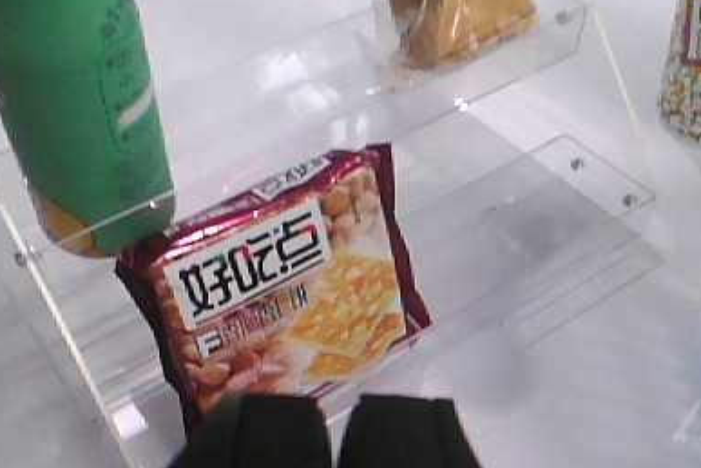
How far away from the viewer does the maroon-edged cracker packet sit, in mm? 417 mm.
What's the maroon-edged cracker packet's width, in mm? 136 mm.
